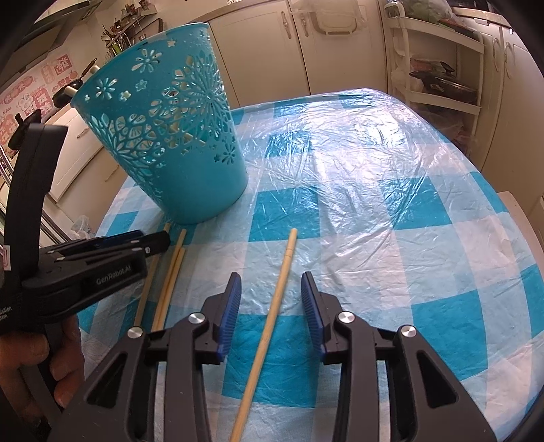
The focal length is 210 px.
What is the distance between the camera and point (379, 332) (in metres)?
0.07

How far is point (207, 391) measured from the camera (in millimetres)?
96

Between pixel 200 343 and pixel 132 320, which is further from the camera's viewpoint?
pixel 132 320

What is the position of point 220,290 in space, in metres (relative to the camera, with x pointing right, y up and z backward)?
(-0.036, -0.044, -0.141)

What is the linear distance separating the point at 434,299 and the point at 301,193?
5.30 inches

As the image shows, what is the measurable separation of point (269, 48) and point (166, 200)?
0.91 meters

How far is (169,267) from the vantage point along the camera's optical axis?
0.17m

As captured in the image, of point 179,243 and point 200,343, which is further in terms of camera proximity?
point 179,243

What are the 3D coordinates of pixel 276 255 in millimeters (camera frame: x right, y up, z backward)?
(4, -20, -148)

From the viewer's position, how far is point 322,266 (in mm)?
133

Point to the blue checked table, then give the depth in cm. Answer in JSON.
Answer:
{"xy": [374, 190], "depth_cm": 16.0}

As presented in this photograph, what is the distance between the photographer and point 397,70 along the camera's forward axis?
506mm

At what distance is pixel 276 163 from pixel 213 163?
3.25 inches

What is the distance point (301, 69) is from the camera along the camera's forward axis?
72.3cm

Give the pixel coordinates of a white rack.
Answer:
(442, 68)

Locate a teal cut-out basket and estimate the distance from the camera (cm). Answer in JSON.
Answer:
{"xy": [173, 143], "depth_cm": 12.3}

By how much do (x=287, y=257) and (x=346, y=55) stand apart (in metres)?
0.93

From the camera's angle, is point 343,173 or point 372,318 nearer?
point 372,318

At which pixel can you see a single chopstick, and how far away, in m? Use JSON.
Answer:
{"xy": [272, 312], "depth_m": 0.120}

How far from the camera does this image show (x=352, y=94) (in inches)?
11.32

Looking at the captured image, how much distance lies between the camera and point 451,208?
0.409 ft
